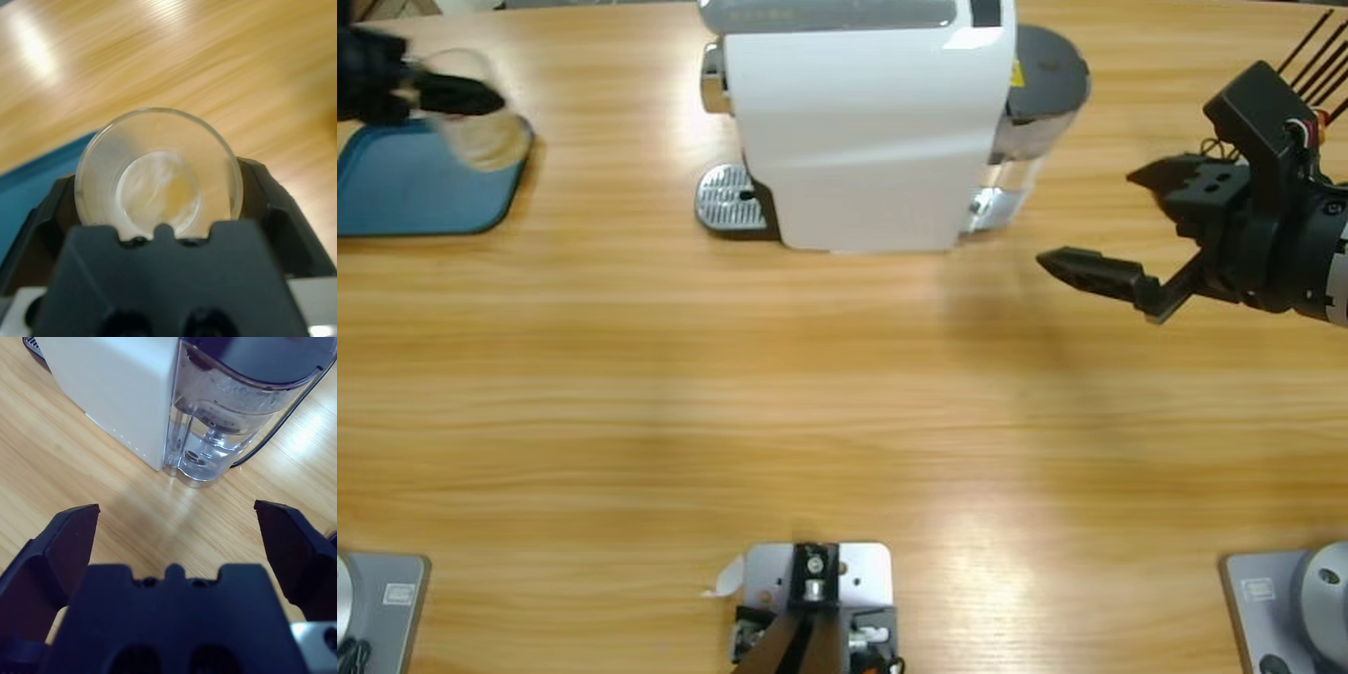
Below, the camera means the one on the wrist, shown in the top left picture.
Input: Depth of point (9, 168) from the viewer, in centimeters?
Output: The depth is 24 centimeters.
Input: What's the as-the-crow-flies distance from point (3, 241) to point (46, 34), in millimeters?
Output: Best guess: 261 millimeters.
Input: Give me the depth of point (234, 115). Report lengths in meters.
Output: Maybe 0.24 meters.
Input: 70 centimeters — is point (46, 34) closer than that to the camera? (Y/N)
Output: Y.
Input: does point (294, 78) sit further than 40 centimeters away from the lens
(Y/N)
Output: N.
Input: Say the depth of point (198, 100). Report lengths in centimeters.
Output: Approximately 25 centimeters.
